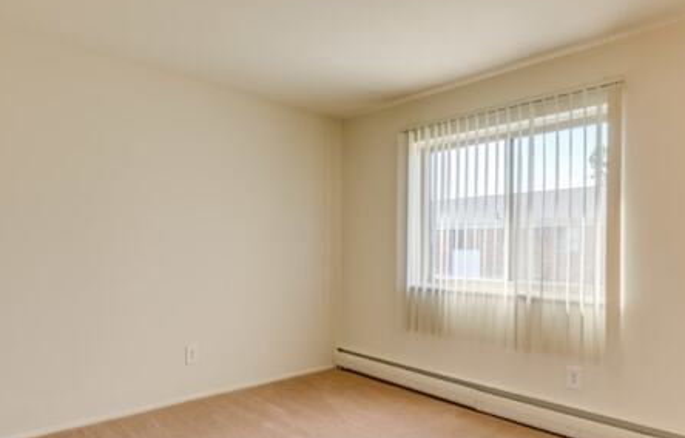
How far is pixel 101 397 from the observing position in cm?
281

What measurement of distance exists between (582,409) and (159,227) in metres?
2.82

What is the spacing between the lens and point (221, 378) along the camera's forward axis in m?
3.39

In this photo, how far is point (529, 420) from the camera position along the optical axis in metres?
2.78

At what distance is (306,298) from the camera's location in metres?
4.00

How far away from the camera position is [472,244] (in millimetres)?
3194

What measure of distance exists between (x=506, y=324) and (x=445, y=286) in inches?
20.7

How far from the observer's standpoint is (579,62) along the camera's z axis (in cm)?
280

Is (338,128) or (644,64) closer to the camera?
(644,64)

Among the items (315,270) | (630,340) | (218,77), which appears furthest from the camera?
(315,270)

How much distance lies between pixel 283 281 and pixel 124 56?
6.34ft

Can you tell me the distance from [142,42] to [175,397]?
88.5 inches

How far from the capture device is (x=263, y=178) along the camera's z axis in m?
3.74

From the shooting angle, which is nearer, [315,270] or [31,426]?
[31,426]

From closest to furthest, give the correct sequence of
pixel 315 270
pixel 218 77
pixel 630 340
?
pixel 630 340 < pixel 218 77 < pixel 315 270

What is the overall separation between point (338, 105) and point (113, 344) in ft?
7.98

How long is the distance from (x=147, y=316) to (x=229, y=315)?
614 millimetres

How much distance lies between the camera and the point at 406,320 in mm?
3616

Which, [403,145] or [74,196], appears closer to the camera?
[74,196]

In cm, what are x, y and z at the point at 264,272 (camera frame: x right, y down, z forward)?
(-62, 43, 371)

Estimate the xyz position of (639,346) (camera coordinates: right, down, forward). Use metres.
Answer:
(1.57, 0.68, 2.46)

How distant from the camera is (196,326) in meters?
3.28

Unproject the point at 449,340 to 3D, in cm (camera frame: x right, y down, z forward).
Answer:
(77, 87, 333)
